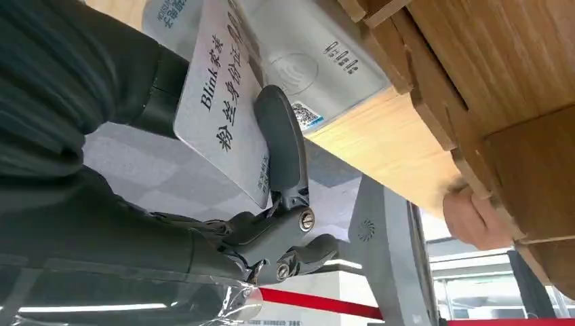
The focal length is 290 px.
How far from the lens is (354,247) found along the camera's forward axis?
134.3cm
